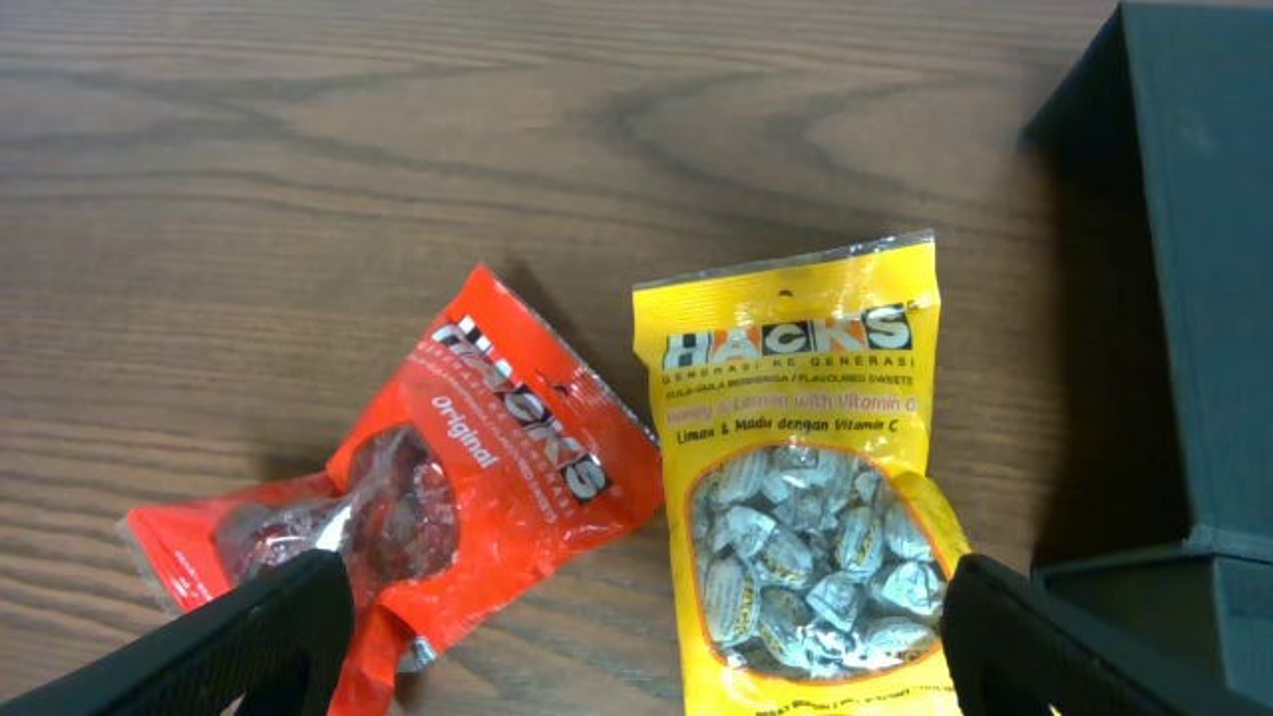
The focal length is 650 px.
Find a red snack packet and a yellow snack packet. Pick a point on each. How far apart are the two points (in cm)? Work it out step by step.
Red snack packet: at (488, 478), depth ≈ 21.4 cm
Yellow snack packet: at (784, 345), depth ≈ 23.3 cm
Offset across the image ≈ 11.1 cm
Depth offset = 23.3 − 21.4 = 1.9 cm
Distance = √(offset across the image² + depth offset²) = √(11.1² + 1.9²) = 11.3 cm
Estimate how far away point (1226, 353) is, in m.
0.166
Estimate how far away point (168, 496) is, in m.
0.264
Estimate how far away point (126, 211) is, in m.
0.321
